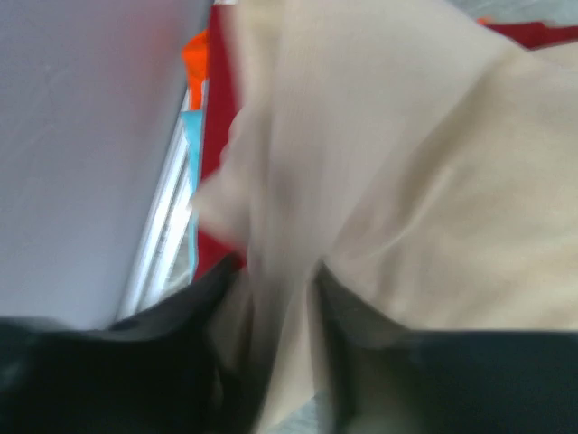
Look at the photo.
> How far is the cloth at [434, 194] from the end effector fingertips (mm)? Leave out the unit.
93
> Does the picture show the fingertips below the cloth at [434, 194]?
yes
